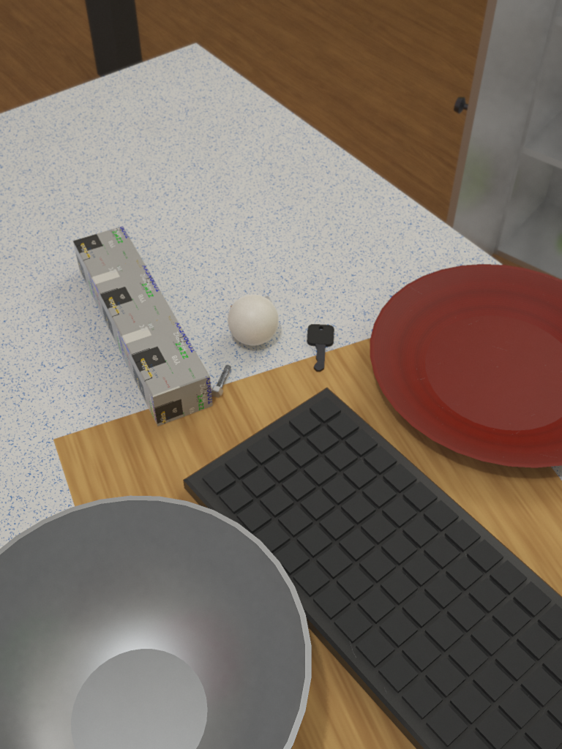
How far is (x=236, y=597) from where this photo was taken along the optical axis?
1.653 feet

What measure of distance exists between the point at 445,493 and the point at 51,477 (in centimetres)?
27.0

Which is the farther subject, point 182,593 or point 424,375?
point 424,375

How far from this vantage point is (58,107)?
90.7 cm

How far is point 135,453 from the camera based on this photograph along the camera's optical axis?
61.4 centimetres

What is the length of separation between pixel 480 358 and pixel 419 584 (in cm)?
21.0

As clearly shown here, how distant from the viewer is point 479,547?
0.546 metres

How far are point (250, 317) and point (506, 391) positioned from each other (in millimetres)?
199

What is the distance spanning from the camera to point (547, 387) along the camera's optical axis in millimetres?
651

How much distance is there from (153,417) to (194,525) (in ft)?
0.497

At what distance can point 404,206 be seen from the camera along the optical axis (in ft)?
2.624

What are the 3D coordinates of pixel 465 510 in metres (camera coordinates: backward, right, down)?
(-0.570, 0.121, 0.089)

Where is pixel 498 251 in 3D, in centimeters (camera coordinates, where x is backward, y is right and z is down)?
(-206.1, 51.8, -29.2)

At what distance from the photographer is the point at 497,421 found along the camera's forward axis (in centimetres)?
62.9

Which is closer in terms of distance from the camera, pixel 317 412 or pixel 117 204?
pixel 317 412

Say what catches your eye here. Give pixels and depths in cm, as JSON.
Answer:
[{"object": "ball", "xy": [252, 320], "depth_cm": 65.4}, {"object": "plate", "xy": [477, 361], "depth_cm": 66.8}]

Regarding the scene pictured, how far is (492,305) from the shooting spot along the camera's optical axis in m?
0.704

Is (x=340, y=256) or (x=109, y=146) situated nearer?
(x=340, y=256)
